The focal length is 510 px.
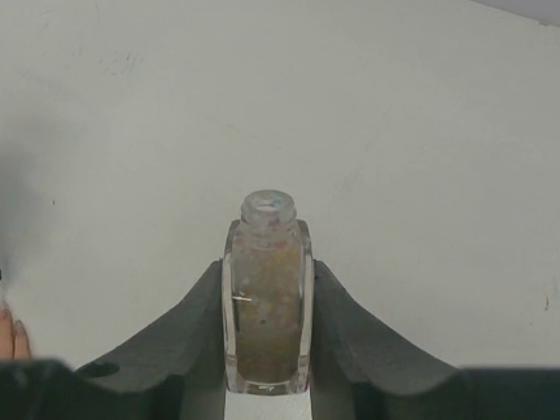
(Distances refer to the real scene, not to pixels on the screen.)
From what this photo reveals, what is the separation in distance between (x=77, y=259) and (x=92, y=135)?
154 mm

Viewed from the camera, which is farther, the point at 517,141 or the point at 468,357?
the point at 517,141

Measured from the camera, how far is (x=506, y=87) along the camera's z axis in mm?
536

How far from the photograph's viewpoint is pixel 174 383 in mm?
66

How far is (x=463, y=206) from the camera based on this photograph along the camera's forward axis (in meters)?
0.505

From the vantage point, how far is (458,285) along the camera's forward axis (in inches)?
19.00

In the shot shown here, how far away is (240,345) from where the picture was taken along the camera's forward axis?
116 millimetres

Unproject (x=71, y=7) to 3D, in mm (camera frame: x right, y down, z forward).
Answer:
(-284, -277, 682)

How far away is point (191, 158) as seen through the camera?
1.875ft

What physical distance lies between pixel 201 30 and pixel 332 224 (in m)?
0.303

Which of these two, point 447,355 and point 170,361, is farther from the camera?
point 447,355

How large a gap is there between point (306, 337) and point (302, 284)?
0.012 meters

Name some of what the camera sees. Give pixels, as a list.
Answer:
- open glass polish bottle (268,289)

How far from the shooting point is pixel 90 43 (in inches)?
25.76

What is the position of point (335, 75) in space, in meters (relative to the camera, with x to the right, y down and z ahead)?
(0.062, -0.152, 0.575)

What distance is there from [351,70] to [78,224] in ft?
1.167

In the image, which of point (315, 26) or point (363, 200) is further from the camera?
point (315, 26)

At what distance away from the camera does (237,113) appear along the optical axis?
58.1cm
